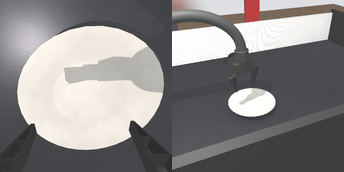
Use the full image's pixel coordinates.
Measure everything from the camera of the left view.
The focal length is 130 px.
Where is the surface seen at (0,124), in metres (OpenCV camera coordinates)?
(-0.158, 0.070, 0.229)

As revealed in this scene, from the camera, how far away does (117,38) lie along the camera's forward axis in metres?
0.155

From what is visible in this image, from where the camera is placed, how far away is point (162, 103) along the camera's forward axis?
0.239m

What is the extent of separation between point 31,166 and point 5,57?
0.867 ft

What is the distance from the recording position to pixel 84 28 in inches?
5.61

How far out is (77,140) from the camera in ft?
0.791

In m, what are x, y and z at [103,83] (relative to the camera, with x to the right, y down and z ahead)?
(0.028, -0.004, 0.202)

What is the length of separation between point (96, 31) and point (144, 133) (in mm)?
117

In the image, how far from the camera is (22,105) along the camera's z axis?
0.606 ft

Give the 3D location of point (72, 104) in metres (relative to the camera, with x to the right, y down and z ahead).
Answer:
(-0.023, 0.032, 0.217)

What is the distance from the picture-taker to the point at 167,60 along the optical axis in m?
0.197

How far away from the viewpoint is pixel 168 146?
0.999 feet

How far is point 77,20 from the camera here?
161 mm

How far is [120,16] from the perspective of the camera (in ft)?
0.534
